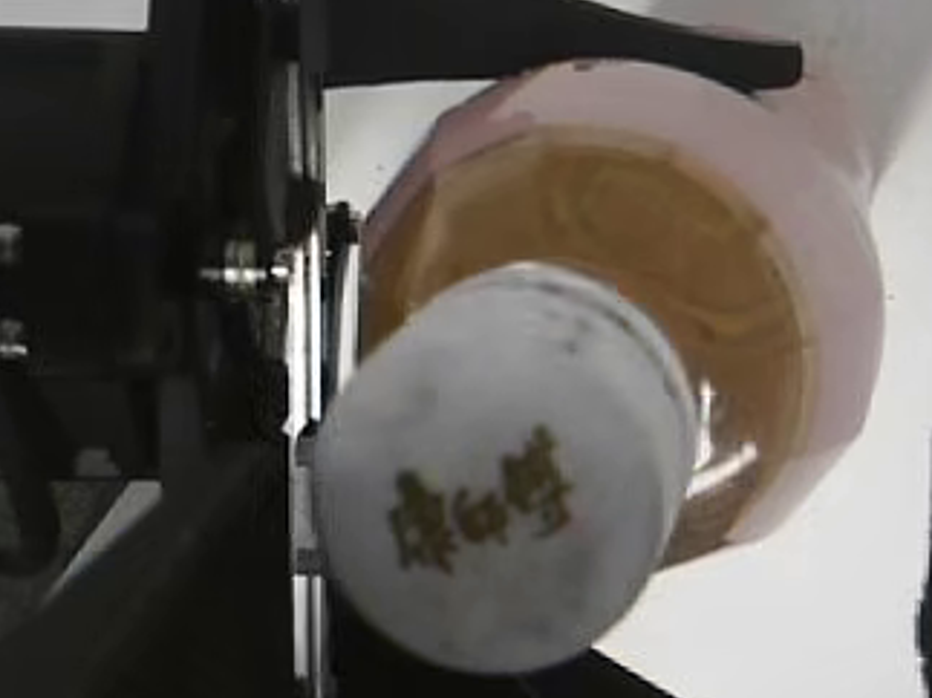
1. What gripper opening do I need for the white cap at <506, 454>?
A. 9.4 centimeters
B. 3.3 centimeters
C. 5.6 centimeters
B. 3.3 centimeters
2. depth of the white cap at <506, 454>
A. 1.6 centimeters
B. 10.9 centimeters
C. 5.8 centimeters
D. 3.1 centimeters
B. 10.9 centimeters
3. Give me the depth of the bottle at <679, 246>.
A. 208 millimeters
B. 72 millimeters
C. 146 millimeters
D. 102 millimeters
C. 146 millimeters
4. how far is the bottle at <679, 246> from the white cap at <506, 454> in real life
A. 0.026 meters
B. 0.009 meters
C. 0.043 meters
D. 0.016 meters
C. 0.043 meters
